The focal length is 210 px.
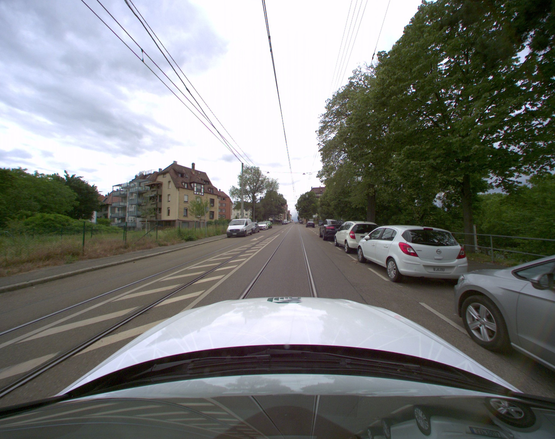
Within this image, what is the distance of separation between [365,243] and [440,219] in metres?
19.9

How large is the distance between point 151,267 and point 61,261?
359cm

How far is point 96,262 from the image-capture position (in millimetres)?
8088

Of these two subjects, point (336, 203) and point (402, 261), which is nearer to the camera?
point (402, 261)

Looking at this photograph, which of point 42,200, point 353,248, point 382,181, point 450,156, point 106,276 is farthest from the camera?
point 42,200

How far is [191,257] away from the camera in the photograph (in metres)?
8.81

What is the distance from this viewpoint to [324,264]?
7.22 m

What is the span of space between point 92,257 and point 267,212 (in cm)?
6288

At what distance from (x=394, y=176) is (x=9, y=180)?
189 feet

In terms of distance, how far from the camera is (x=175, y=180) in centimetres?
4662

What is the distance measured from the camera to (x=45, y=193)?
40.4 metres

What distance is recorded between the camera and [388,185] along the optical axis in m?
10.9

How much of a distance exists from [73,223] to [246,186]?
43149mm

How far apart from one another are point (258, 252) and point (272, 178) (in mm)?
66533

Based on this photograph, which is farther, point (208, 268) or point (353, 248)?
point (353, 248)

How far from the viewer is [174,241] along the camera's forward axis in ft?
47.8

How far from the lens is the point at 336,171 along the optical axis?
56.2 ft

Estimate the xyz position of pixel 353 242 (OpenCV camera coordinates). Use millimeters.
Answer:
(3454, 1126, 9893)

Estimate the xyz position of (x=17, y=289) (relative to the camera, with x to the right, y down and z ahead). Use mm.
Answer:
(-6521, 1727, 5134)

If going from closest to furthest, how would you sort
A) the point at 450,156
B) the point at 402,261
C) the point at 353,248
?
the point at 402,261 → the point at 450,156 → the point at 353,248

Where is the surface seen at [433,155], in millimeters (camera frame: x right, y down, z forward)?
(5326, -2164, 7254)

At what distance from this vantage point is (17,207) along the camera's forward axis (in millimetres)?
32190

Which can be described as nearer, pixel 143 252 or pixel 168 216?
pixel 143 252
